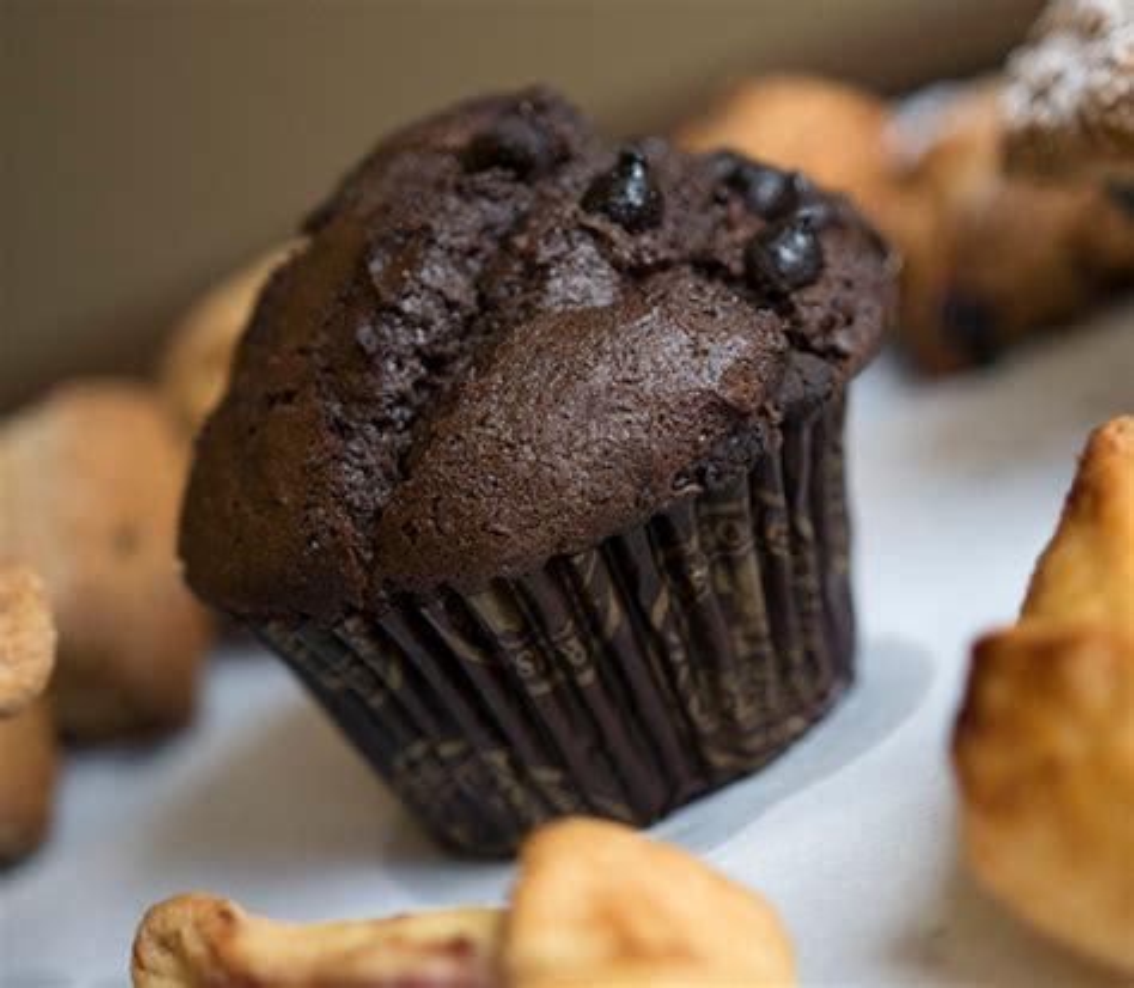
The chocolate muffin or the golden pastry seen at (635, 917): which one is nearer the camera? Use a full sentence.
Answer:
Of the chocolate muffin and the golden pastry seen at (635, 917), the shallower in depth is the golden pastry.
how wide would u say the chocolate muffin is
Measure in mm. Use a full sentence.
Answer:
From the image, the width of the chocolate muffin is estimated at 79 millimeters.
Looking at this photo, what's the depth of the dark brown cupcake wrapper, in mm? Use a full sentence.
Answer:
The camera is separated from the dark brown cupcake wrapper by 271 millimeters.
